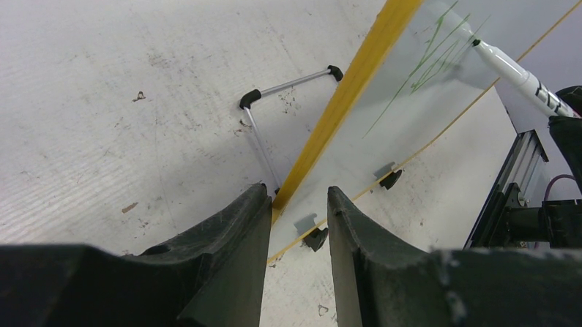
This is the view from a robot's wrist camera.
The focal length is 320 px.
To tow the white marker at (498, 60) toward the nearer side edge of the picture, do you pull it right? yes
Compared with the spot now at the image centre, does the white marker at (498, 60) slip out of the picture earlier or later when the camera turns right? later
